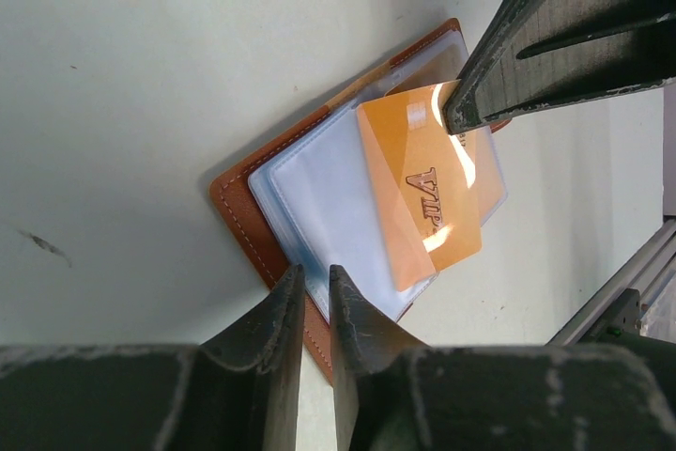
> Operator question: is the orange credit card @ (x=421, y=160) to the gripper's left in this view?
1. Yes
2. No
2
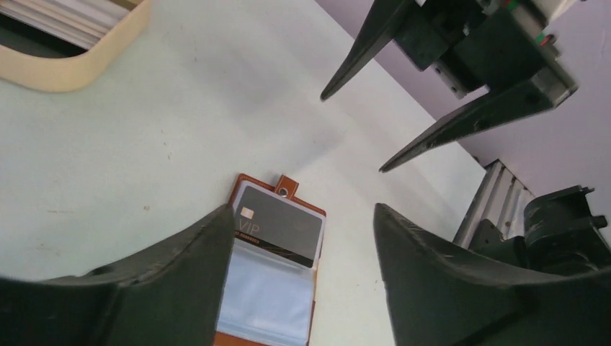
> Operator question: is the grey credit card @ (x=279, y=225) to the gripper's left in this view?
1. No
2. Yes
2
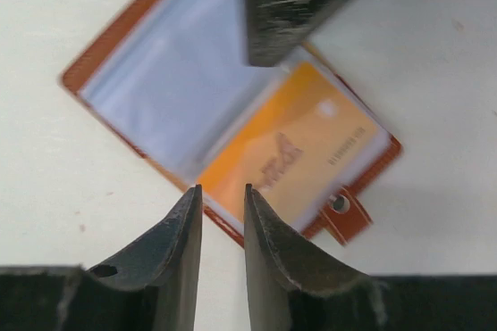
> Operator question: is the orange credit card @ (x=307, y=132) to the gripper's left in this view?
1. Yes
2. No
2
